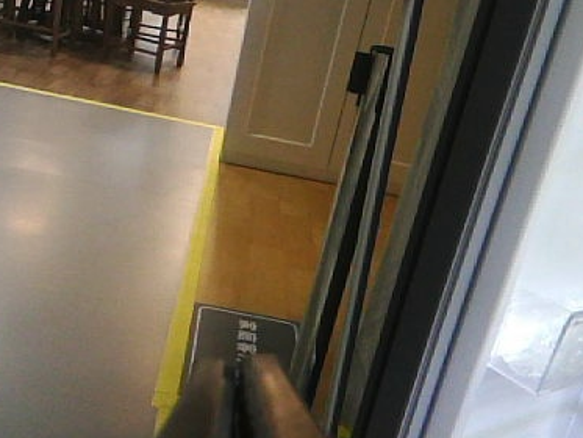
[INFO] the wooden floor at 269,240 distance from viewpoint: 277 centimetres.
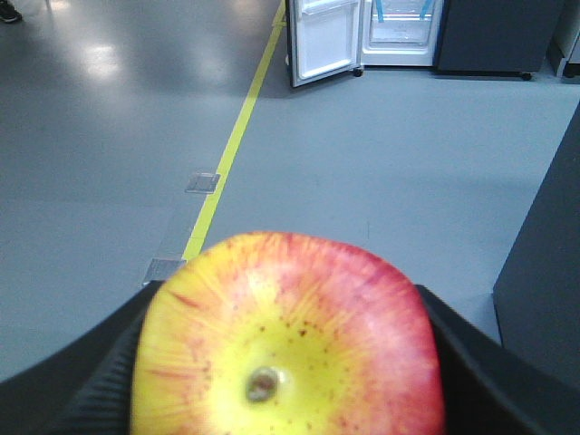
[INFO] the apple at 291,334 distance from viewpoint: 9 centimetres.
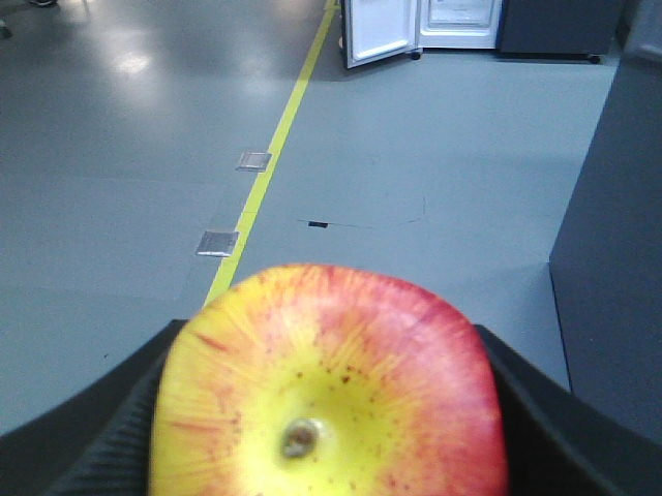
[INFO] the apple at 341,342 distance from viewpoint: 9 centimetres.
